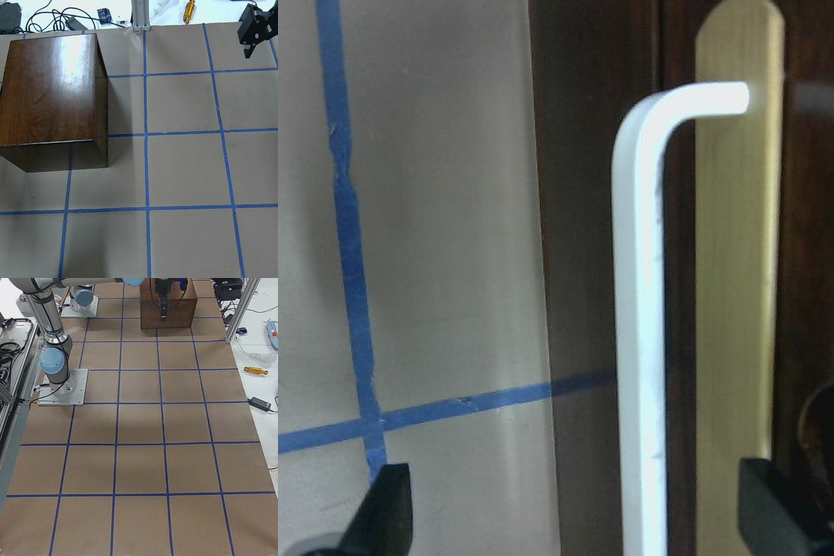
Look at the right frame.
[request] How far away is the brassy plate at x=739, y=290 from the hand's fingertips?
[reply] 73 millimeters.
